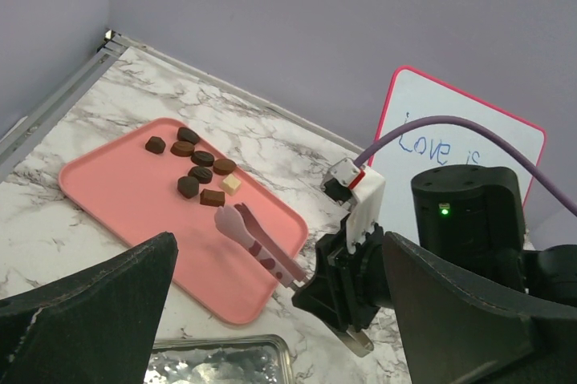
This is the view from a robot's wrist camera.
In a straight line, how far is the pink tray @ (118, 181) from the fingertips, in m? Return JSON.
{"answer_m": 0.391}
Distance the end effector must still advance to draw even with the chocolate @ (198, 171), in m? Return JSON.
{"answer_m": 0.283}
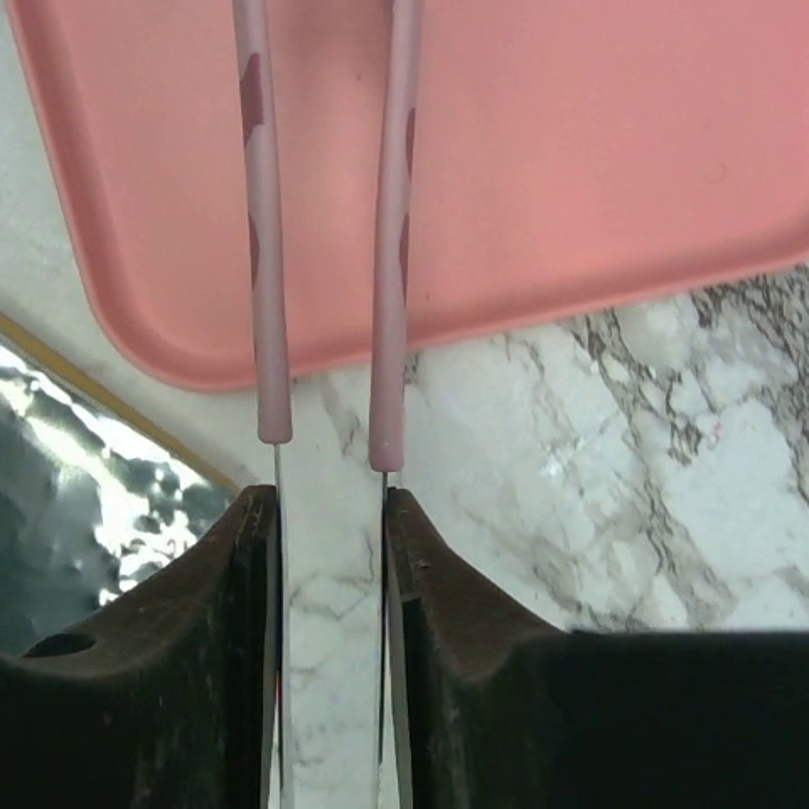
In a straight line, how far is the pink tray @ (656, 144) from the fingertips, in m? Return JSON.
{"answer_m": 0.138}
